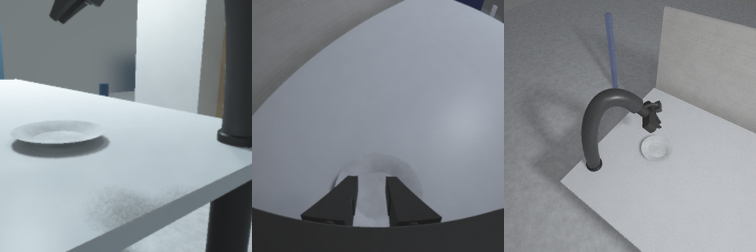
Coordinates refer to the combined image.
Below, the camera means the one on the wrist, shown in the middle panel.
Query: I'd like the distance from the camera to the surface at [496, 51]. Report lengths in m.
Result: 0.583 m.
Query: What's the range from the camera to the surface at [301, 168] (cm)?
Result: 34.9 cm.
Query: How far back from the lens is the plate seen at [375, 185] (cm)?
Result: 32.9 cm.
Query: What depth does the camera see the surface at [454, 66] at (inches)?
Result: 20.0 in.
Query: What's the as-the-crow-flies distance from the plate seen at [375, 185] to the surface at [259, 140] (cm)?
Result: 35.3 cm.
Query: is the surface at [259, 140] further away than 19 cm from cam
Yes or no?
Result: Yes.
